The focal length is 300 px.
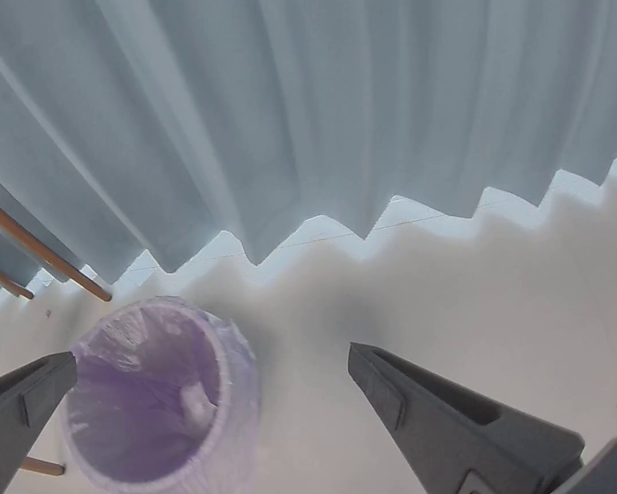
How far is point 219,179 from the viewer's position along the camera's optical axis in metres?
0.45

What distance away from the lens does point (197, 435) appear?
432mm

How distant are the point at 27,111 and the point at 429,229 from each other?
0.80 metres

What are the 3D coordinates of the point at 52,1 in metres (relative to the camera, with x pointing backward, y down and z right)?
(-0.196, -0.307, -0.294)

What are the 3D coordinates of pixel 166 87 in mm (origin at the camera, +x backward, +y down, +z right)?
(-311, -204, -171)

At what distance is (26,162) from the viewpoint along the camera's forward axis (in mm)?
350

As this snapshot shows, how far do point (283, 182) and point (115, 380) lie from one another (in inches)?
17.46

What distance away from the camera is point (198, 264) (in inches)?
25.74

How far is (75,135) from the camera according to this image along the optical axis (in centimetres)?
32.6

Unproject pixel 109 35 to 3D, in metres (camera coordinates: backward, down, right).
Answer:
(-0.272, -0.285, -0.248)

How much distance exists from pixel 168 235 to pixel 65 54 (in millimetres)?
406

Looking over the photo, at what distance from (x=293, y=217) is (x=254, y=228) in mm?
101

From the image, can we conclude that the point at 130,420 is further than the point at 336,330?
No

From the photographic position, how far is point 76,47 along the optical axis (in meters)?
0.25

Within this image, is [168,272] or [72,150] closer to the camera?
[72,150]

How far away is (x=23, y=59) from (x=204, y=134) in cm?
28.0

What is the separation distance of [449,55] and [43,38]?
560 mm

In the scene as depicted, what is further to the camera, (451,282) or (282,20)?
(451,282)

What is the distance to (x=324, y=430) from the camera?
1.498 ft

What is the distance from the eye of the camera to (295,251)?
65.4 cm

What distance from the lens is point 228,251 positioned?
671 millimetres
